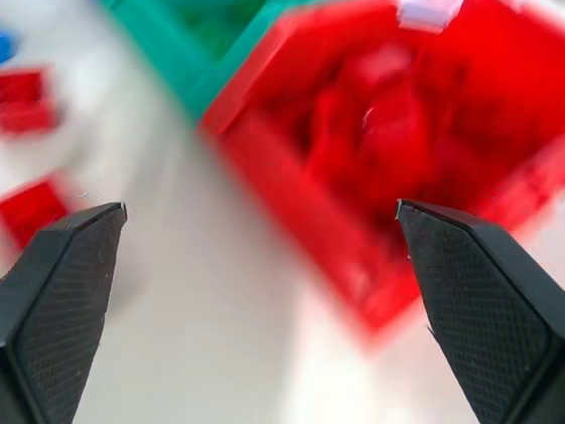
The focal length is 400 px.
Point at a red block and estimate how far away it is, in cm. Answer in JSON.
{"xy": [18, 102], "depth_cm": 21.4}
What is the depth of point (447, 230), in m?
0.080
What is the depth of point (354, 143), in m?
0.184
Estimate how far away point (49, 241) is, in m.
0.071
